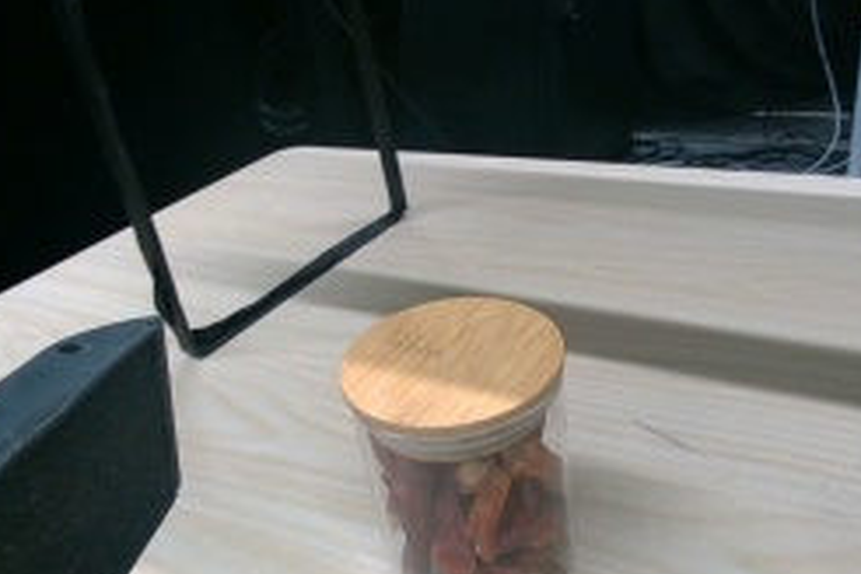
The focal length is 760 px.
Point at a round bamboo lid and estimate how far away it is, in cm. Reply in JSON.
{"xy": [449, 369], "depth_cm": 22.1}
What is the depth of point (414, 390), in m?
0.21
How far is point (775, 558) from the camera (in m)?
0.25
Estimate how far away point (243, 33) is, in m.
1.65
